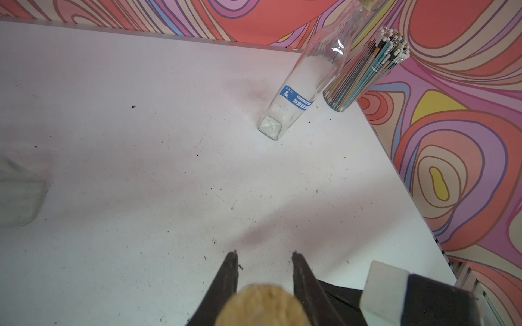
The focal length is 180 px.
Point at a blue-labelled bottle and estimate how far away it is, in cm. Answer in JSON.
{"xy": [294, 104], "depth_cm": 29.6}
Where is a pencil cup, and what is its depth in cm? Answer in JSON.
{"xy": [364, 67], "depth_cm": 42.5}
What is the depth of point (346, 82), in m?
0.468
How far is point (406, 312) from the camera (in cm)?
10.3
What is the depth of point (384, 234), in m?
0.416
